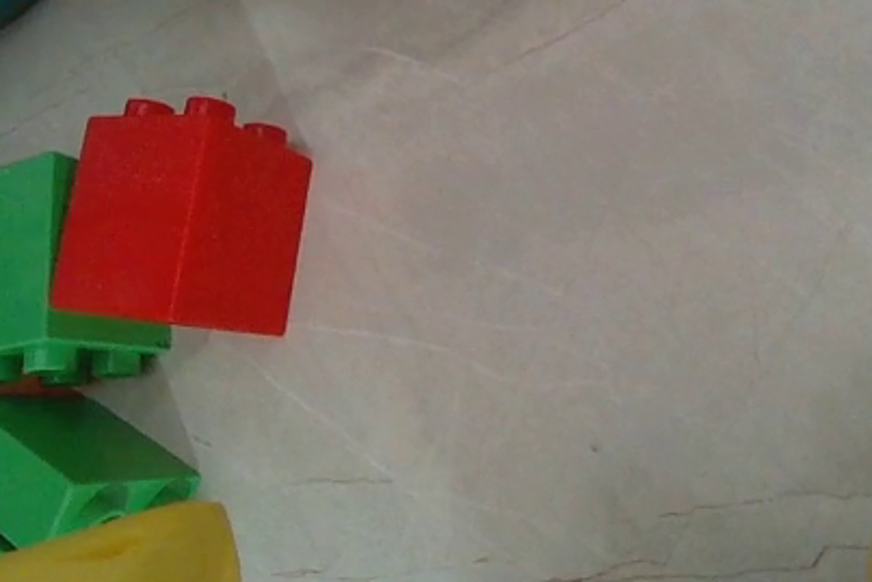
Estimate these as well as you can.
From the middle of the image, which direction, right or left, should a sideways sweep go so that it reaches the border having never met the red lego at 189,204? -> right
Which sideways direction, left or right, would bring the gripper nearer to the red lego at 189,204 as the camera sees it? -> left
